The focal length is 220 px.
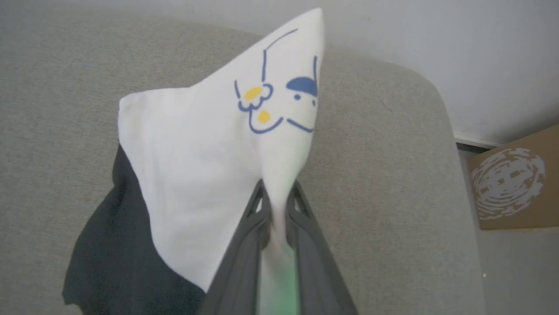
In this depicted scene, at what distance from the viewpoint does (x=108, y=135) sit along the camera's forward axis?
0.669 feet

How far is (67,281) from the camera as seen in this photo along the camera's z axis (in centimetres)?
15.9

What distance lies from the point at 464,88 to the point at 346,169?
468 millimetres

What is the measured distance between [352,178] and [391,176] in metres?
0.051

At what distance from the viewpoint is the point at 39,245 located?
0.164m

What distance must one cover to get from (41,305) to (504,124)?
3.118ft

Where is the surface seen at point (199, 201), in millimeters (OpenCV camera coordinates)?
(-47, 27, 131)

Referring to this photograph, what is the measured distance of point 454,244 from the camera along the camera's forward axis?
23.3 cm

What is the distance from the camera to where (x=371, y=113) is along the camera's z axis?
28.0 cm

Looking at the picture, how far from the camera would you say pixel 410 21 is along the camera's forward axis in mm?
361

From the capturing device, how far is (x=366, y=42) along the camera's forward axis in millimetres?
412

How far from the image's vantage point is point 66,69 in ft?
0.731

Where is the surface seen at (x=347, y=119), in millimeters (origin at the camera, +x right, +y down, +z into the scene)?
(88, -46, 266)

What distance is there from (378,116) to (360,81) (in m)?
0.060

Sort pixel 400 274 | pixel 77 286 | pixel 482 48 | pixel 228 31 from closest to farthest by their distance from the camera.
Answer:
pixel 77 286
pixel 400 274
pixel 228 31
pixel 482 48

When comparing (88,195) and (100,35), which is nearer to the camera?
(88,195)

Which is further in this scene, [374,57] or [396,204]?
[374,57]

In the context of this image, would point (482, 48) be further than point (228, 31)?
Yes

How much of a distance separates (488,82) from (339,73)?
1.356 ft

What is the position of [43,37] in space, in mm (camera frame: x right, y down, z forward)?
(-274, -140, 237)

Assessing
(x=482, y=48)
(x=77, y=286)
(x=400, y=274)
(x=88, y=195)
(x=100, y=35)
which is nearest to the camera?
(x=77, y=286)

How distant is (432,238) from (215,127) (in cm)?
25.4

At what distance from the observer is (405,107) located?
300 millimetres
